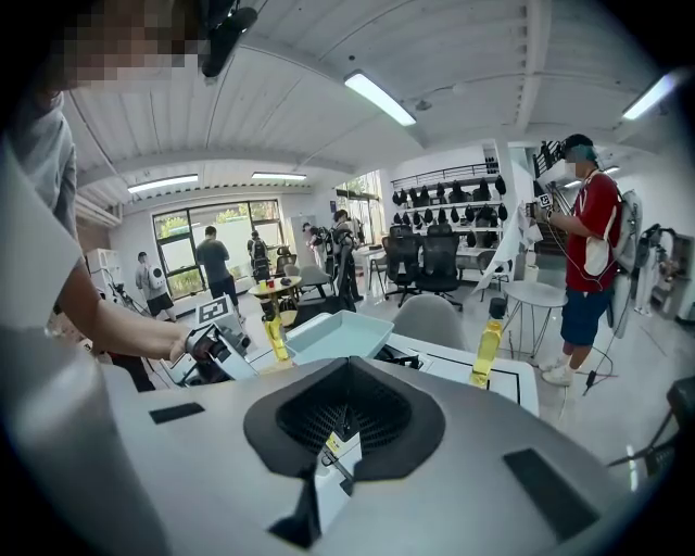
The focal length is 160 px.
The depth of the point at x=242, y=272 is 426.7 cm.
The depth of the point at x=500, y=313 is 24.7 cm.
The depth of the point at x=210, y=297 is 345.2 cm.
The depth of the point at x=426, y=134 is 231.5 cm.
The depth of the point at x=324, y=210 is 522.5 cm.
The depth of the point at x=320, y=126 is 198.7 cm.
